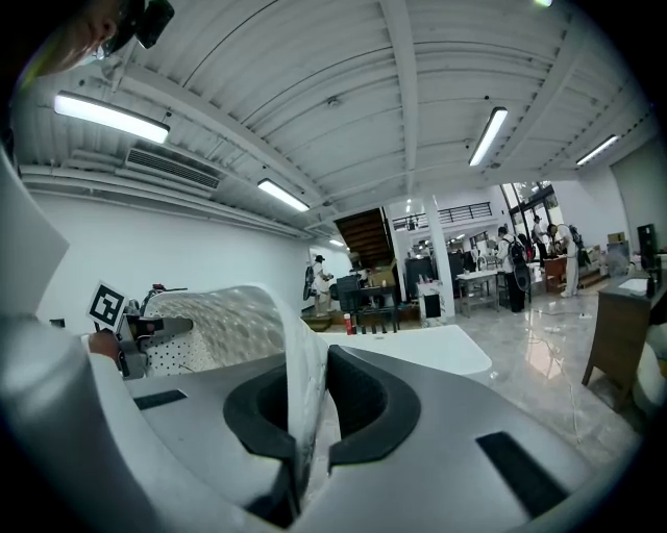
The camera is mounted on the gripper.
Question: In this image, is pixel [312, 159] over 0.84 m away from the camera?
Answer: Yes

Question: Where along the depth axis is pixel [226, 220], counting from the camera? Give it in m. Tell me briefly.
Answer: Around 2.43 m.

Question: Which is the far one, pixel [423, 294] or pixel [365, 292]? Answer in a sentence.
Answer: Pixel [365, 292] sits farther back.

